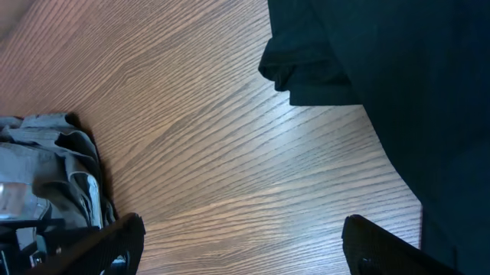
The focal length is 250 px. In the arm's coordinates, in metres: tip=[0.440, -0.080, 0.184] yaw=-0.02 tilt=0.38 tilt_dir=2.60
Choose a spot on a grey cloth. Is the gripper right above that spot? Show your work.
Grey cloth: at (48, 151)
Where the gripper would land: (301, 129)
Gap right in the picture ≈ -0.373 m
Gap up in the picture ≈ -0.058 m
Picture right, in the arm's axes = (cos(yaw), sin(yaw)) = (cos(-0.02), sin(-0.02)) = (1.000, -0.020)
Picture up, in the arm's axes = (-sin(yaw), cos(yaw)) = (0.020, 1.000)
Move = gap right · picture right + gap up · picture up = -0.373 · (1.000, -0.020) + (-0.058) · (0.020, 1.000) = (-0.374, -0.051) m
New position = tip + move = (0.440, -0.080) + (-0.374, -0.051) = (0.066, -0.131) m
Length of the move = √((-0.374)² + (-0.051)²) = 0.377 m
Lined up (within 0.02 m)? 0.377 ≥ 0.02, so no
